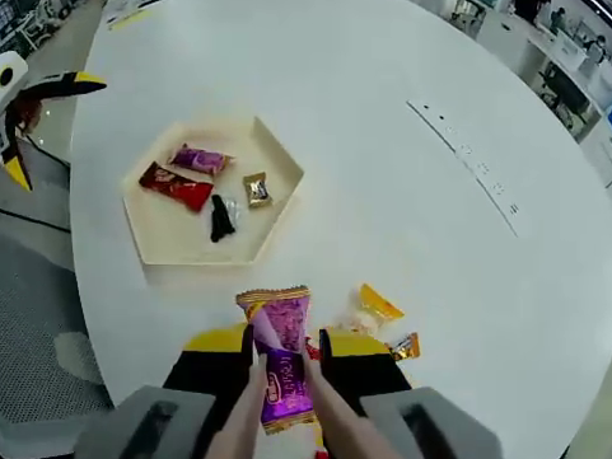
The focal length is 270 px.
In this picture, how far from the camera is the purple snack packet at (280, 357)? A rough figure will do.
The camera is 12 centimetres from the purple snack packet at (280, 357).
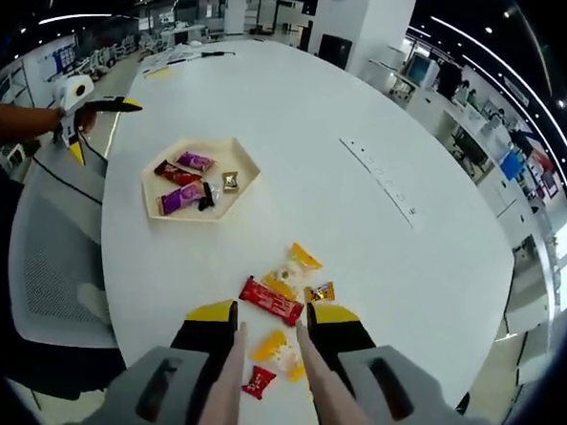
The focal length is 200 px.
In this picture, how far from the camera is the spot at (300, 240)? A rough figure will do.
The camera is 31 centimetres from the spot at (300, 240).
